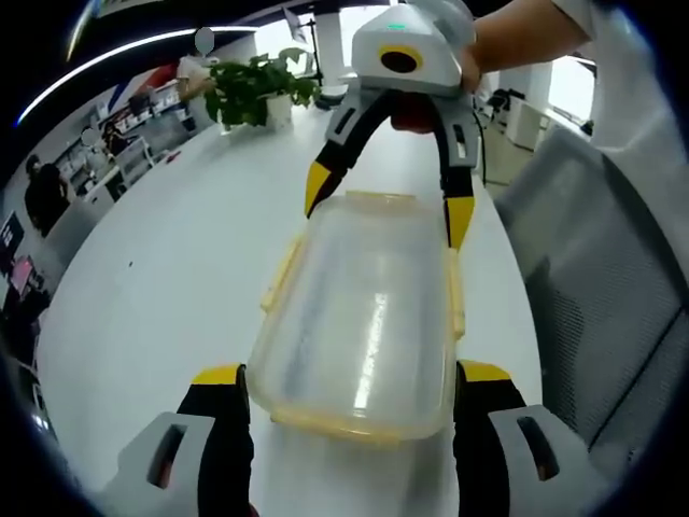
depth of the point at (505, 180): 1.743 metres
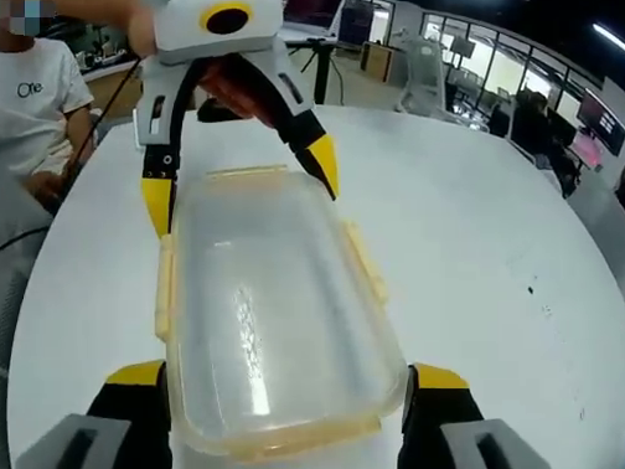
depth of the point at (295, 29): 0.518 metres
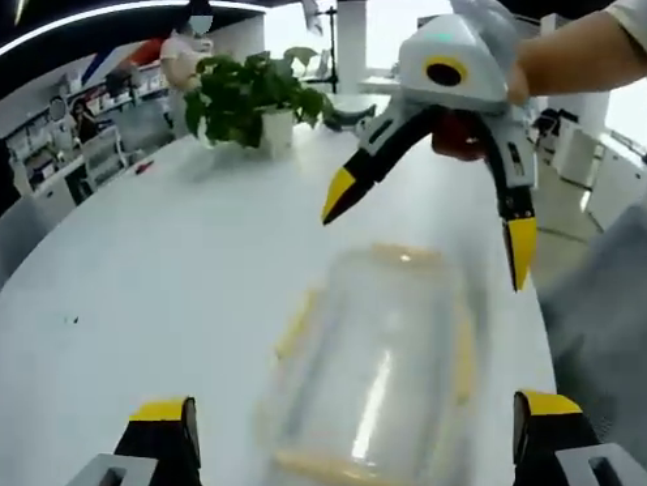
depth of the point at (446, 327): 0.241 metres
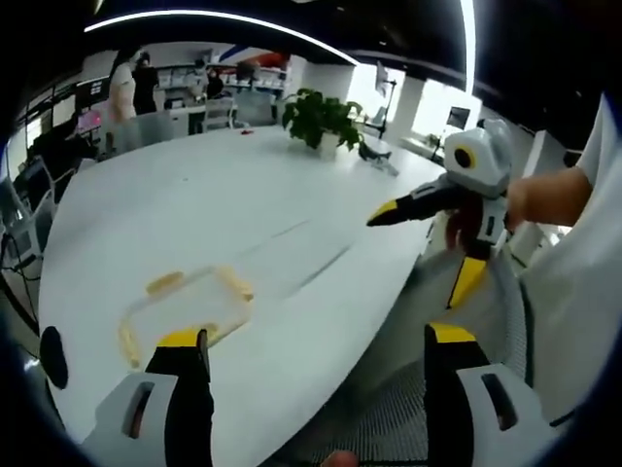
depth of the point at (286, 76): 4.796 metres
